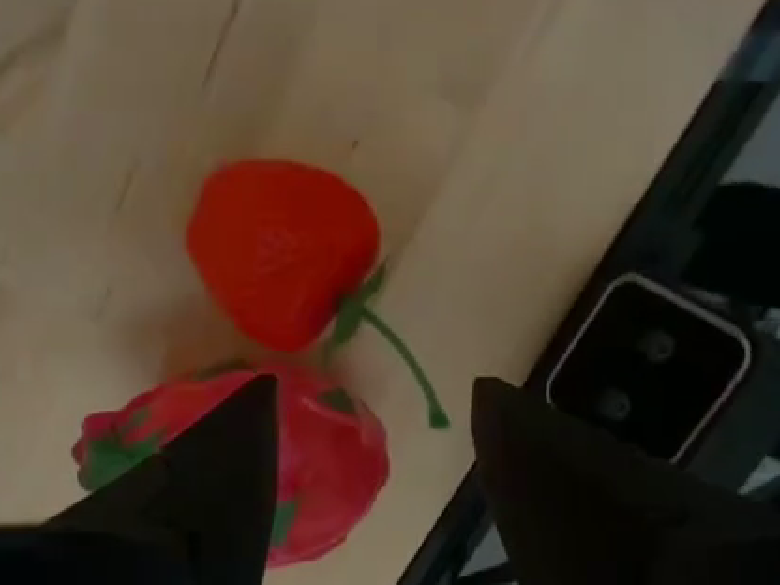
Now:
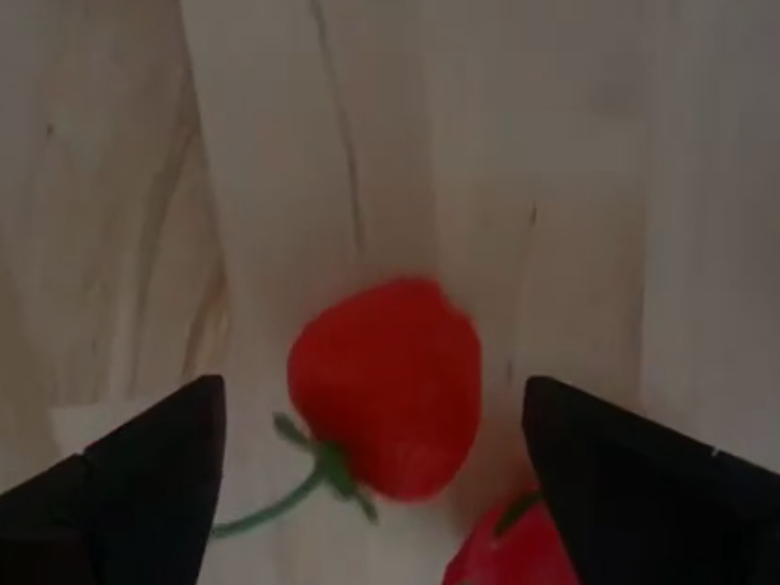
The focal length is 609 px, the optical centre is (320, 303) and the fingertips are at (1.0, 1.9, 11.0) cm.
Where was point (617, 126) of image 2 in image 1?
[446, 112]
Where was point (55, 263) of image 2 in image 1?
out of view
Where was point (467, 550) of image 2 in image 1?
[161, 388]
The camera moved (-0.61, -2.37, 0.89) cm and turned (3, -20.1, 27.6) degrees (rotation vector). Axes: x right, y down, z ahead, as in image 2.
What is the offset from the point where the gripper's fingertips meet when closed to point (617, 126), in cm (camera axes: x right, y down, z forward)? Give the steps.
In image 1: (446, 112)
Lens distortion: small
With the camera's turn undone = (446, 112) rotated by (-3, 20.1, -27.6) degrees = (569, 32)
Parallax in y = 32 − 126 = -94 px
Pixels from centre = 32 − 303 = -271 px
Depth = (focal length × move down − pixels from centre × move ahead) ÷ parallax = (609 × (-2.37) − (-271) × 0.89) ÷ (-94) = (-1443.33 − (-241.19)) ÷ (-94) = -1202.14 ÷ (-94) = 12.8 cm
Right of the camera = (x − centre x) × depth ÷ focal length = (617 − 320) × 12.8 ÷ 609 = 6.2 cm
Down from the camera = (y − centre y) × depth ÷ focal length = (126 − 303) × 12.8 ÷ 609 = -3.7 cm
Offset = (right, down, depth) − fingertips = (6.2, -3.7, 12.8) − (1.0, 1.9, 11.0) = (5.2, -5.6, 1.8) cm
Is that point where the fingertips would close? no
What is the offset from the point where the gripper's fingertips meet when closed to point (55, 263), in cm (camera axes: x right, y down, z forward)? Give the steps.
In image 1: out of view, so can't triangulate
Depth ≈ 13.1 cm
Right of the camera = (x − centre x) × depth ÷ focal length = (55 − 320) × 13.1 ÷ 609 = -5.7 cm
Down from the camera = (y − centre y) × depth ÷ focal length = (263 − 303) × 13.1 ÷ 609 = -0.9 cm
Offset = (right, down, depth) − fingertips = (-5.7, -0.9, 13.1) − (1.0, 1.9, 11.0) = (-6.7, -2.8, 2.1) cm
Is that point where the fingertips would close? no
